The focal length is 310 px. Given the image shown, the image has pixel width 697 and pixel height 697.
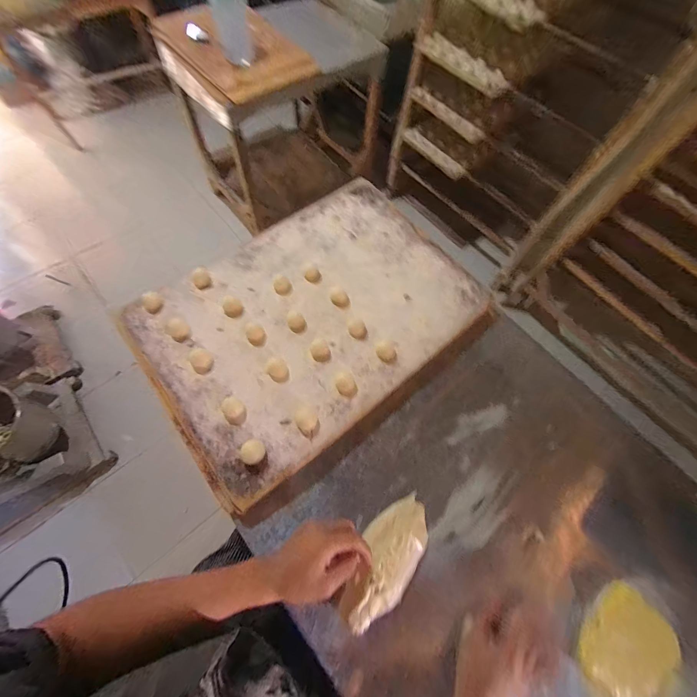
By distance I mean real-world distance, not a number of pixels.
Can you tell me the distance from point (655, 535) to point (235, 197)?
234.4 cm

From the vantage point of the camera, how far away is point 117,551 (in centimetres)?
120.8

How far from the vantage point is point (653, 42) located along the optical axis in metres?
0.845

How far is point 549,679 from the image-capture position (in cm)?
41.3

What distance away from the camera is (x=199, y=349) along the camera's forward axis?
1.773ft

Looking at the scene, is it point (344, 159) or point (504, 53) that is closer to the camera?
point (504, 53)

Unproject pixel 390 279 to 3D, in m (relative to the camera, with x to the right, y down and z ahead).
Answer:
(0.086, -0.141, 0.628)

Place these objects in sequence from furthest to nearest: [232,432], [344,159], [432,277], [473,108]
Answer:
[344,159], [473,108], [432,277], [232,432]

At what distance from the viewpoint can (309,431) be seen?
19.56 inches

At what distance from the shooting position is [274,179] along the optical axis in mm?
1824

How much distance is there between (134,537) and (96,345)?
3.012 ft

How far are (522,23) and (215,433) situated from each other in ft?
5.095

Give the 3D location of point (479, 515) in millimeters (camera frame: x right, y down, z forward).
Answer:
(211, 268, 491)

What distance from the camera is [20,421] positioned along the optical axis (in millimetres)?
1042

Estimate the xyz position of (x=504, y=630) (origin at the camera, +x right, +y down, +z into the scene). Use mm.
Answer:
(210, 381, 413)

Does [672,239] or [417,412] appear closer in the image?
[417,412]

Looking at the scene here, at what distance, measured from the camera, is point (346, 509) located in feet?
1.594

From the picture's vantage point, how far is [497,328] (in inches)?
25.20

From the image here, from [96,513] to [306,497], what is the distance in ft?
4.254

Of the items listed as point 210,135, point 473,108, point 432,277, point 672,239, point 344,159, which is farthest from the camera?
point 344,159

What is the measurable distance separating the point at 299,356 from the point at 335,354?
64mm

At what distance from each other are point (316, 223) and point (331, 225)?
0.033m

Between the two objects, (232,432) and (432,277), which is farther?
(432,277)
